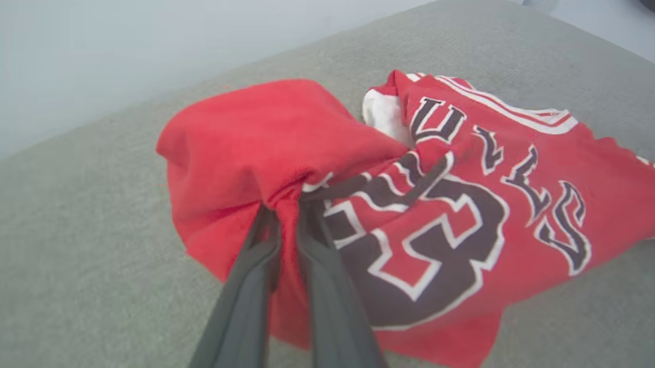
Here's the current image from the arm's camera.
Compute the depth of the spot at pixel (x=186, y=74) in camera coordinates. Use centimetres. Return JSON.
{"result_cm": 45.8}
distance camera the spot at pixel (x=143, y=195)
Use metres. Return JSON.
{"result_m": 0.219}
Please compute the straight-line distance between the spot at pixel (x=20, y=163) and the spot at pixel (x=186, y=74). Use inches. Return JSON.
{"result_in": 10.7}
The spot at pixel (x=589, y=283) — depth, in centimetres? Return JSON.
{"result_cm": 20.2}
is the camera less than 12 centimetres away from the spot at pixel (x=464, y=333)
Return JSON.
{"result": false}
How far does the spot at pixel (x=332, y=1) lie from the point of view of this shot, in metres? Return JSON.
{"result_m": 0.526}
